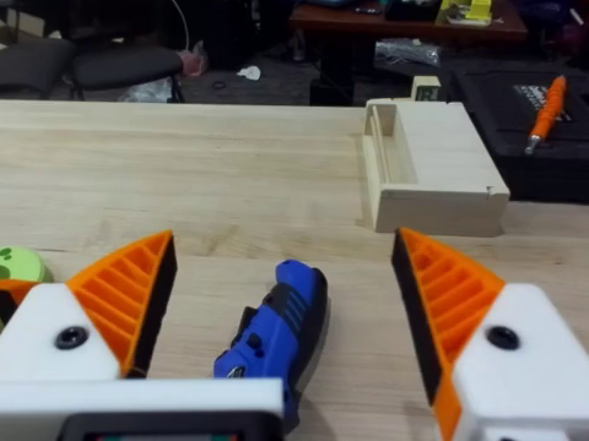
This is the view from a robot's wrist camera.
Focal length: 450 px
Question: Let me know the depth of the spot at pixel 507,50. Tell me briefly.
Answer: That's 327.2 cm.

Question: Let me know the depth of the spot at pixel 416,192. Tell me briefly.
Answer: That's 40.4 cm.

Question: Let me know the depth of the spot at pixel 399,85. Tell me briefly.
Answer: That's 277.0 cm.

Question: Let me know the depth of the spot at pixel 541,56. Tell me briefly.
Answer: That's 318.1 cm.

Question: Let me know the depth of the spot at pixel 578,76. Tell me briefly.
Answer: That's 57.7 cm.

Question: Let me know the depth of the spot at pixel 194,200. Tell me briefly.
Answer: That's 46.8 cm.

Question: how far away is the spot at pixel 568,113 from the camera in this shot
Tell me briefly.
Answer: Close to 48.6 cm.

